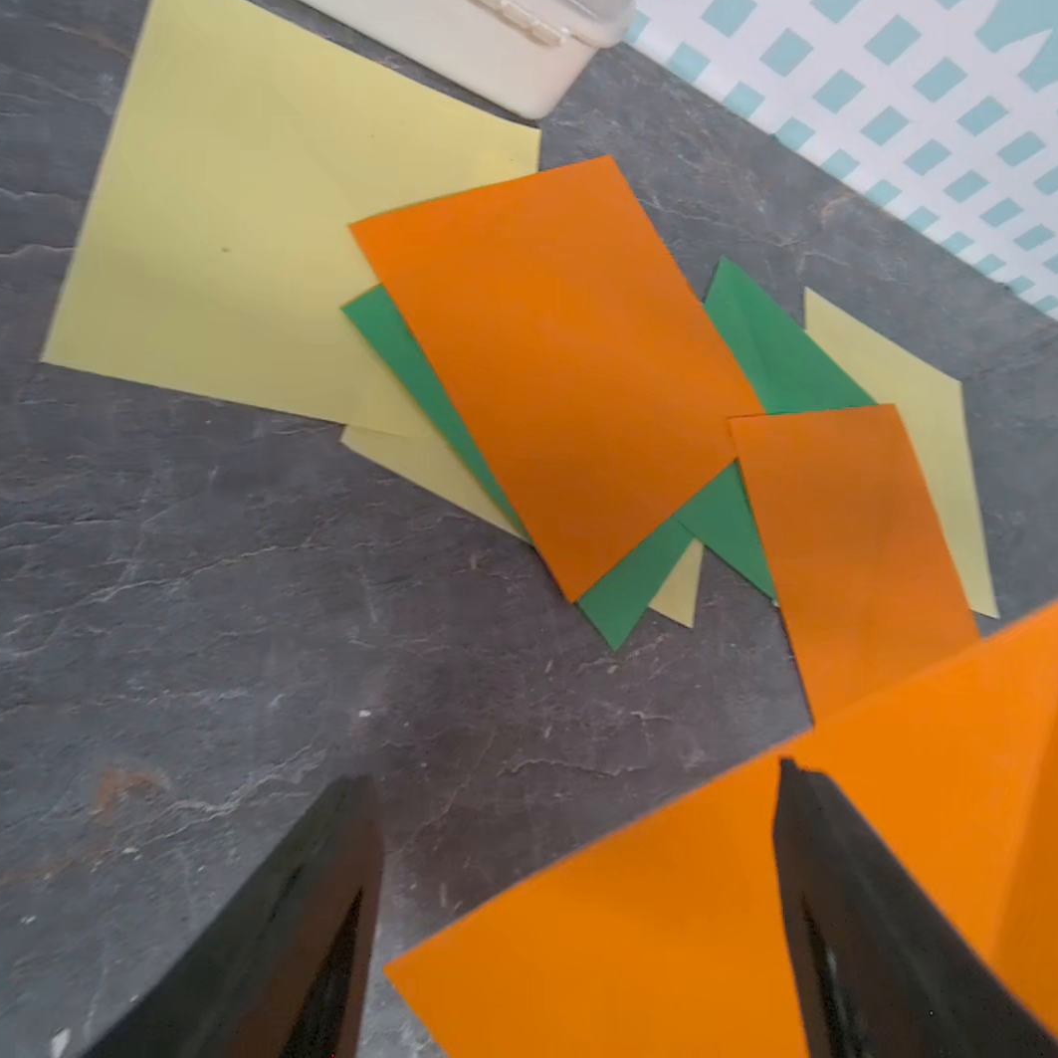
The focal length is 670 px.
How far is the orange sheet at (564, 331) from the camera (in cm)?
33.8
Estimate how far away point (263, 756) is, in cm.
22.4
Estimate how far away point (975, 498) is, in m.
0.524
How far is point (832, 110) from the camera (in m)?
0.560
